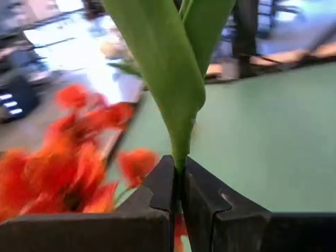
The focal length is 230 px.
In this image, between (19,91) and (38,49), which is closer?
(19,91)

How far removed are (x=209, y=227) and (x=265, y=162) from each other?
18.14 inches

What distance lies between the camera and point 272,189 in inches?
16.86

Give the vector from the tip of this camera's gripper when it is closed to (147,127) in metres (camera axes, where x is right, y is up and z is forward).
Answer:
(-0.067, 0.015, 0.572)

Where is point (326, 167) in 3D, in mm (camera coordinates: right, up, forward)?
(296, -78, 437)

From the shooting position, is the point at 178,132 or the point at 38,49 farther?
the point at 38,49

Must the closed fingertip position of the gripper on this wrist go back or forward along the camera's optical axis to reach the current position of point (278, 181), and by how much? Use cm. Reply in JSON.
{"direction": "forward", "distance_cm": 32.8}

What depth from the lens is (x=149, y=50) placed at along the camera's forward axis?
78 millimetres

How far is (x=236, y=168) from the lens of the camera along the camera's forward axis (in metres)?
0.486

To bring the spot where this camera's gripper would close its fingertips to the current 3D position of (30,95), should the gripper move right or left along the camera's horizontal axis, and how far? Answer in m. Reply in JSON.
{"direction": "left", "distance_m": 2.016}

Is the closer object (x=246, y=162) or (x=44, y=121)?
(x=246, y=162)

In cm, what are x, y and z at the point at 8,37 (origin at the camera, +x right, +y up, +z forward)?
(-234.1, 130.2, 319.1)

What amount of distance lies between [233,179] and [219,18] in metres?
0.426

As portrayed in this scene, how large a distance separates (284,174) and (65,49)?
4.186 metres

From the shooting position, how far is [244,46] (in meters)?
0.690

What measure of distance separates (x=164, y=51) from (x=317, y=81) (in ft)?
2.367

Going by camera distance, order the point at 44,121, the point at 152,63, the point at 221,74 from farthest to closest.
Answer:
the point at 44,121, the point at 221,74, the point at 152,63

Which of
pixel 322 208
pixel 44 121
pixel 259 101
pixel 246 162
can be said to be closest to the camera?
pixel 322 208

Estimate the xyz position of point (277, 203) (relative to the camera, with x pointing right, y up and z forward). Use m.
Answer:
(0.191, -0.135, 0.403)

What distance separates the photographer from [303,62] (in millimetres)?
734

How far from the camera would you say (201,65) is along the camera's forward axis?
0.088 metres

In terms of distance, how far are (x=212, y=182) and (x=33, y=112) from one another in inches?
139.98

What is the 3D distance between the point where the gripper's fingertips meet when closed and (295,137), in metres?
0.491

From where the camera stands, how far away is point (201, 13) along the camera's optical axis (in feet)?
0.262

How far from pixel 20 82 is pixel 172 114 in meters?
3.679

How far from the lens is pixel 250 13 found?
24.33 inches

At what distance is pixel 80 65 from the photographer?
3.913m
